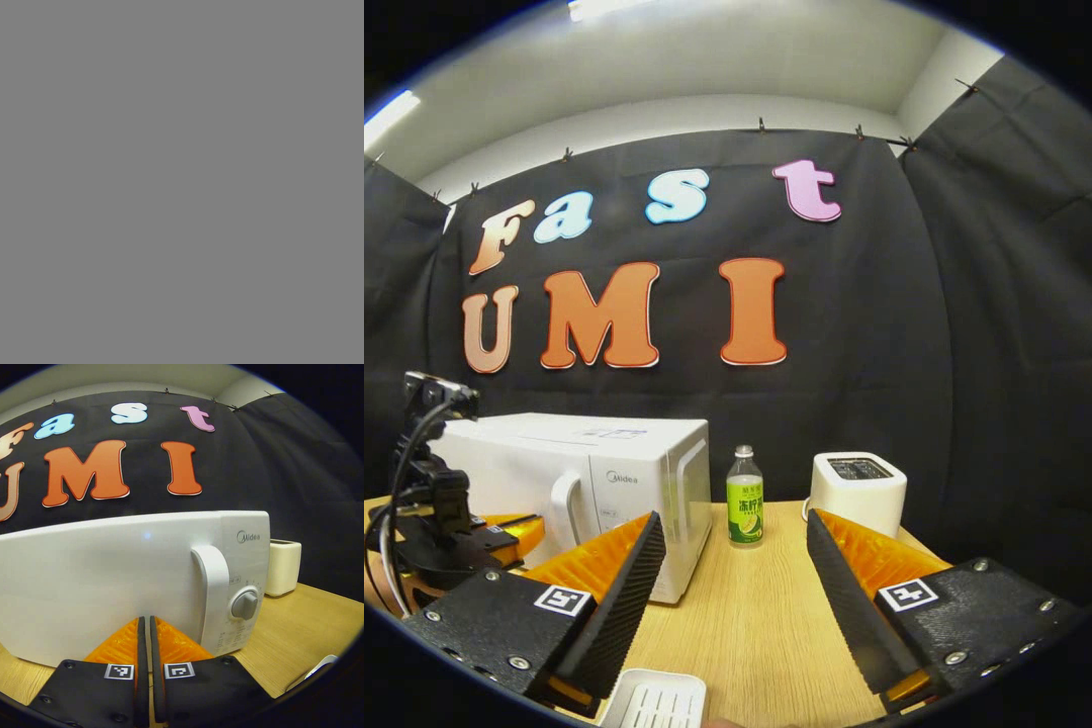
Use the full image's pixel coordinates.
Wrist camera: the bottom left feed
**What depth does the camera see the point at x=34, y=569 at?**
4.1 in

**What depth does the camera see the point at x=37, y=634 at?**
4.3 in

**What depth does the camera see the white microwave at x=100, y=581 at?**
5.1 in

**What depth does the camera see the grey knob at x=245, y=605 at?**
6.8 in

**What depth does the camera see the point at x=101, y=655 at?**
2.9 in

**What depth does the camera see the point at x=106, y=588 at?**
5.2 in

